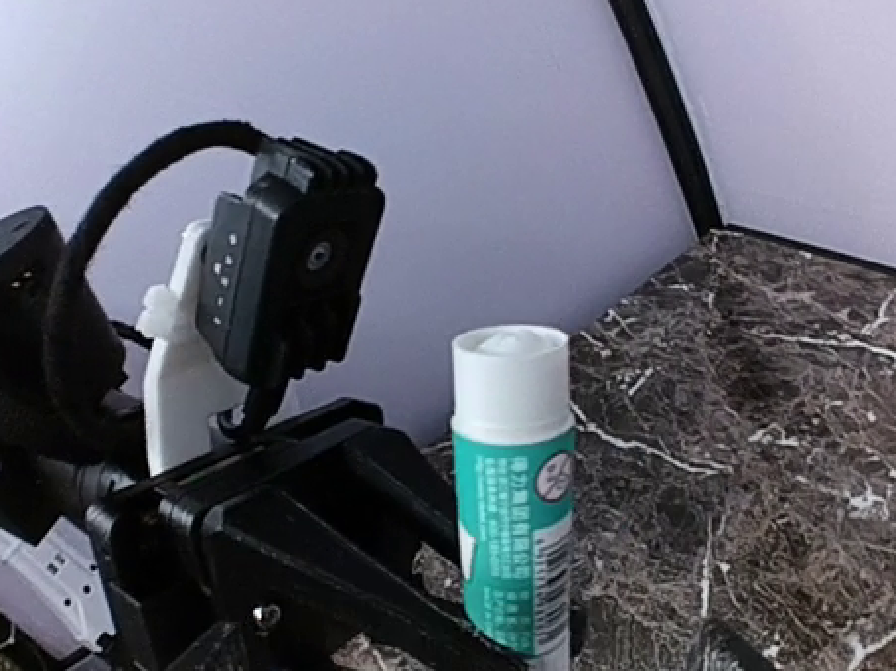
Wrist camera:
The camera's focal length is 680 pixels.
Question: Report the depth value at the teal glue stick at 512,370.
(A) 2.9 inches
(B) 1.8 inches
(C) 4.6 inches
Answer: C

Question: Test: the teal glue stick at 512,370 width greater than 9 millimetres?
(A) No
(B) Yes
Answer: B

